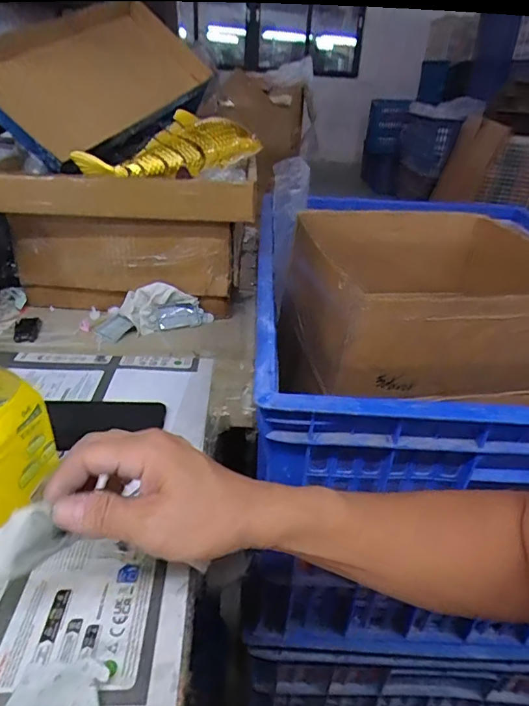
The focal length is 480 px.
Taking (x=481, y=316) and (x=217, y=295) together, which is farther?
(x=217, y=295)

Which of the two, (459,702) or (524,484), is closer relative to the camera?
(524,484)

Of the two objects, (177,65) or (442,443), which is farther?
(177,65)

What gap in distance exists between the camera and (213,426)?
1.855 ft

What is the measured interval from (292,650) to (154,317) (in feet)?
1.725

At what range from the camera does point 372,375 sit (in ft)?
1.741

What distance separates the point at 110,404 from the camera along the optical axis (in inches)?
22.44

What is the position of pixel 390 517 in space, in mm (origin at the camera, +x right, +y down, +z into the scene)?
(90, 118, 342)

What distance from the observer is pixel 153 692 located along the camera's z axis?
0.317 meters

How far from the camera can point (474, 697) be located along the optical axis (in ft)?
2.500

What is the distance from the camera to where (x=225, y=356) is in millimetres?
703

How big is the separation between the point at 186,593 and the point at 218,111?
2349mm

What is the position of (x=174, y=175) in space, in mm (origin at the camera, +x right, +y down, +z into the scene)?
(-123, -242, 649)

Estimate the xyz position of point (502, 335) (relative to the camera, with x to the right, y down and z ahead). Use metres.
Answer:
(0.264, -0.019, 0.528)

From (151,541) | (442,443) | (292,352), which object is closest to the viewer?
(151,541)

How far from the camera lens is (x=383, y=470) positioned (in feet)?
1.674

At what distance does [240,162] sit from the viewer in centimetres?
68.8

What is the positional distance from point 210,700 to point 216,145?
994 mm

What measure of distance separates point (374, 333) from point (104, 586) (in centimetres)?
34.0

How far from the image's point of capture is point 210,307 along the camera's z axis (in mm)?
783

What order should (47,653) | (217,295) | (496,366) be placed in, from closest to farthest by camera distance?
(47,653)
(496,366)
(217,295)

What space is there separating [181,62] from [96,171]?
32.7cm

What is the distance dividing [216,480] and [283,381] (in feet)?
1.327
